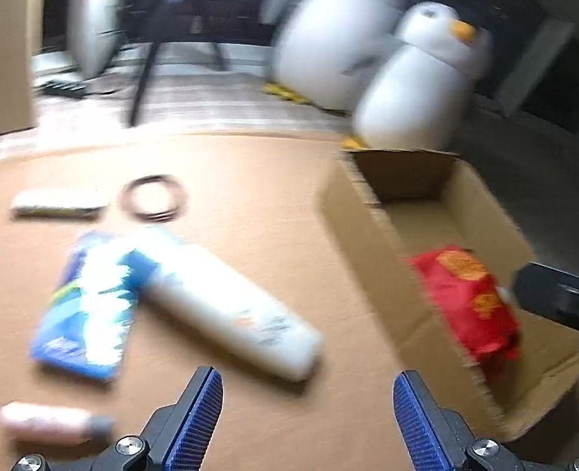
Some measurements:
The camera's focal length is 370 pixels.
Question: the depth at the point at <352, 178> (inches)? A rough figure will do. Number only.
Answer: 11

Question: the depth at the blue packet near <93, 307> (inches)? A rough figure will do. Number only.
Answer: 9

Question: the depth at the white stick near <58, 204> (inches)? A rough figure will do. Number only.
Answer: 10

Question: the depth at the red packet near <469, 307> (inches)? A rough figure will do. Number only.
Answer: 10

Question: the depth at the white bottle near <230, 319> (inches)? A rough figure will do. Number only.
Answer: 9

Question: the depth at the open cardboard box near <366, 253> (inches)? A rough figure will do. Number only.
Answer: 11

